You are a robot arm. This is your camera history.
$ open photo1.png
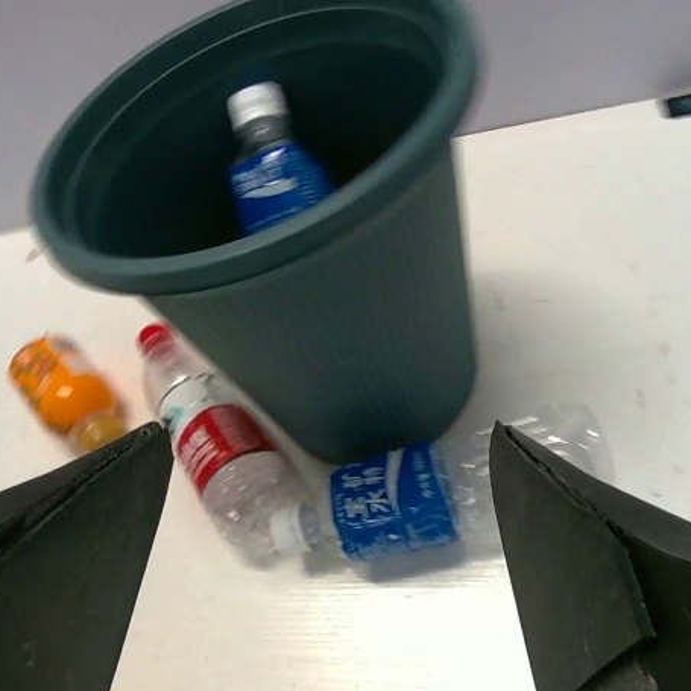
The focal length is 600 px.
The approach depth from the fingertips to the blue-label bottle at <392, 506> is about 7.7 centimeters.
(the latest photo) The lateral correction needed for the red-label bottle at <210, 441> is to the left.
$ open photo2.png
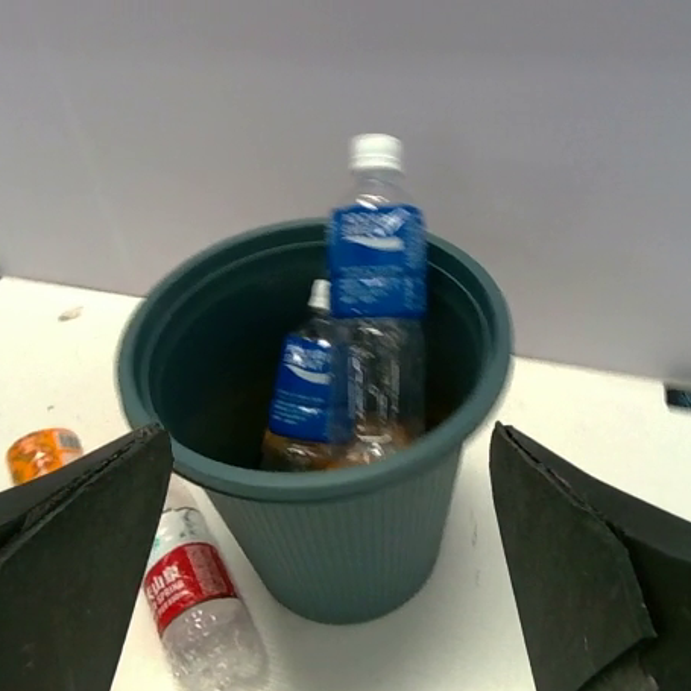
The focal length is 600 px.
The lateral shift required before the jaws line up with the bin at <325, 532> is 1.0 centimeters to the left.
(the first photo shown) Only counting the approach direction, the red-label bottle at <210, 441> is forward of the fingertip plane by 14.2 centimeters.
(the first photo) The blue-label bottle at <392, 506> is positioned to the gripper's right.
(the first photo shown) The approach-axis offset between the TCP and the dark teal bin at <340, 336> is 11.7 centimeters.
